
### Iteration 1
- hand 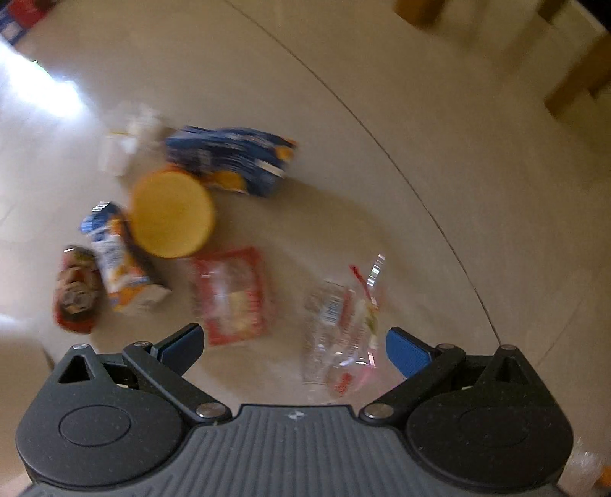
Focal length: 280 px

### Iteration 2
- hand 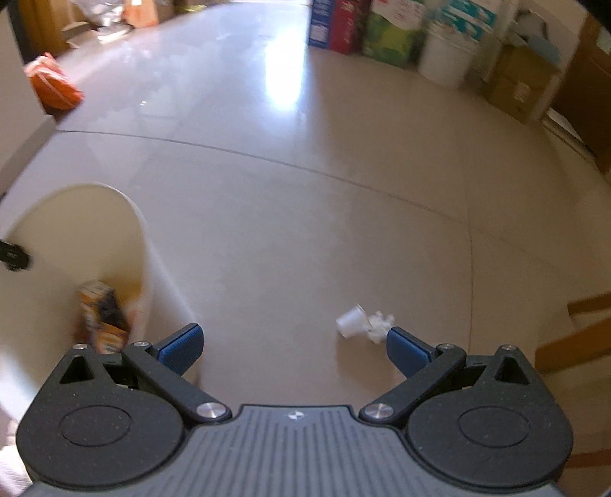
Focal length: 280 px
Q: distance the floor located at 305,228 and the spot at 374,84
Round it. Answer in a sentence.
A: I'd say 62 centimetres.
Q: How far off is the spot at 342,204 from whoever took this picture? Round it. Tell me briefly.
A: 52 centimetres.
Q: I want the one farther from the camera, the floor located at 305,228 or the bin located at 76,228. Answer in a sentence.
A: The floor is the more distant one.
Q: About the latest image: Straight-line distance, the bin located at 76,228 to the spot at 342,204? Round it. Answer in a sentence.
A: It's about 44 centimetres.
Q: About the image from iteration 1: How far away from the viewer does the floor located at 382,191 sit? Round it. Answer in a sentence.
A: The depth is 26 centimetres.
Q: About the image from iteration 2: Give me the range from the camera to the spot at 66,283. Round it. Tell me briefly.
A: Estimated at 28 centimetres.
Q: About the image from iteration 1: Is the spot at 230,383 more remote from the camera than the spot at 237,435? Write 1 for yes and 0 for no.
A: 1
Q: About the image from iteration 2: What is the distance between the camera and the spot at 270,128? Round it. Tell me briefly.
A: Somewhere near 61 centimetres.
